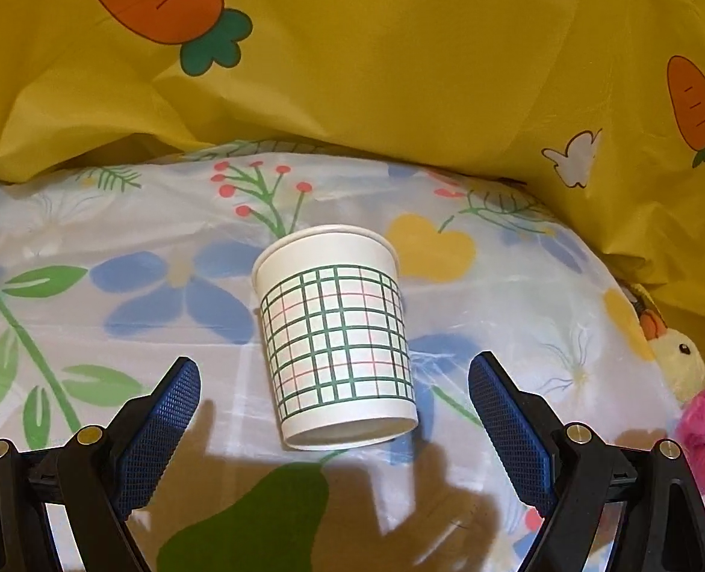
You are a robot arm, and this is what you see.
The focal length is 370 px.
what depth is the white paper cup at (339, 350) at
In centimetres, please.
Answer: 12.2 centimetres
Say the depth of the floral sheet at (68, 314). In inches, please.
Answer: 6.0 inches
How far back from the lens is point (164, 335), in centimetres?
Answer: 16.5 centimetres
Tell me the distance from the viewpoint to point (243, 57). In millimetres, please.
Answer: 232 millimetres
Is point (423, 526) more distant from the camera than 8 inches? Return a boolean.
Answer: False
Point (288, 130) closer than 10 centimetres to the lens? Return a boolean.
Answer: False
